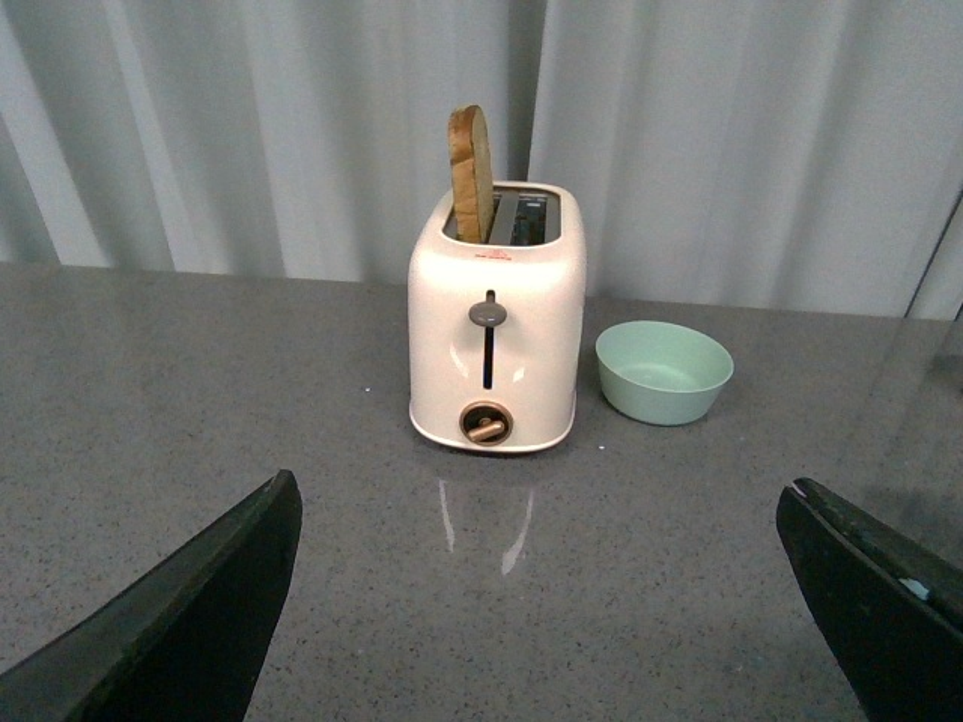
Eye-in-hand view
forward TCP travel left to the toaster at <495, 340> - 28.6 cm
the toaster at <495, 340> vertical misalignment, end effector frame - 11.8 cm down
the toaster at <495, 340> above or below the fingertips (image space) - above
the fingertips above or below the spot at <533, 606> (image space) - above
